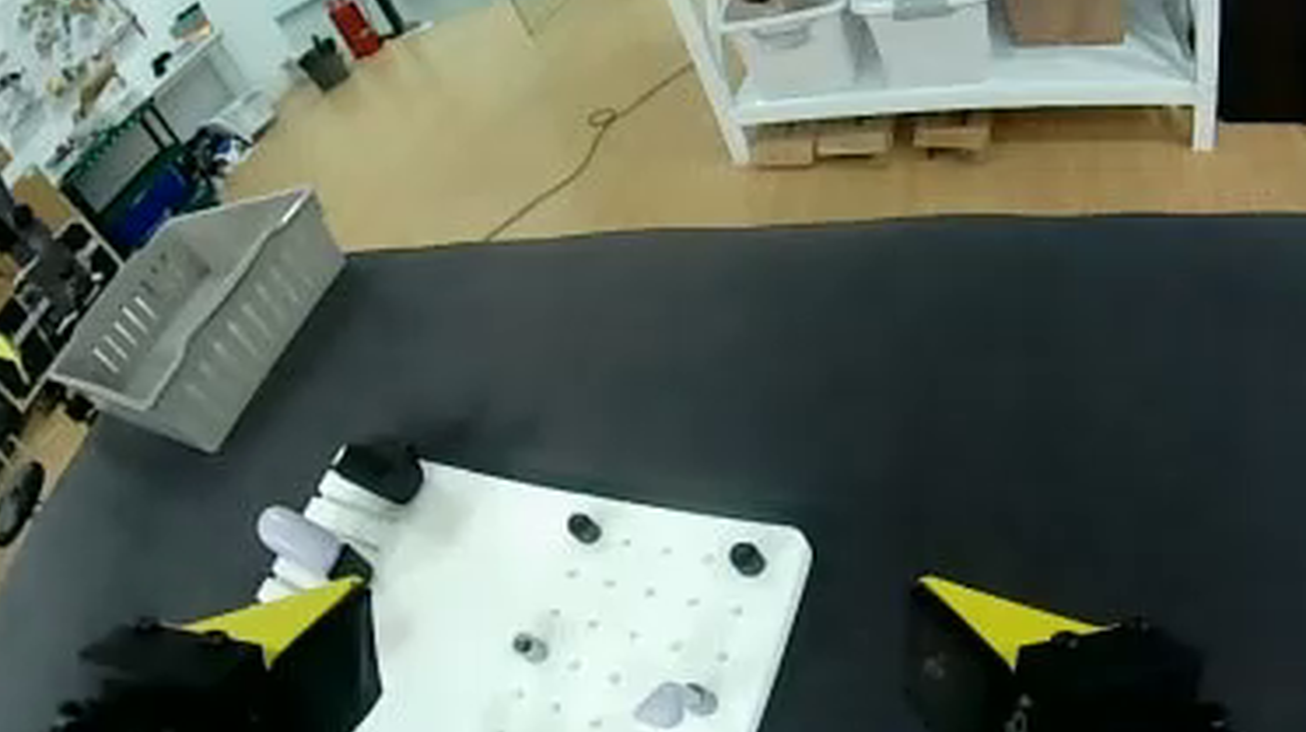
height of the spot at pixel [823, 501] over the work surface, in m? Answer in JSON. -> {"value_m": 0.000}
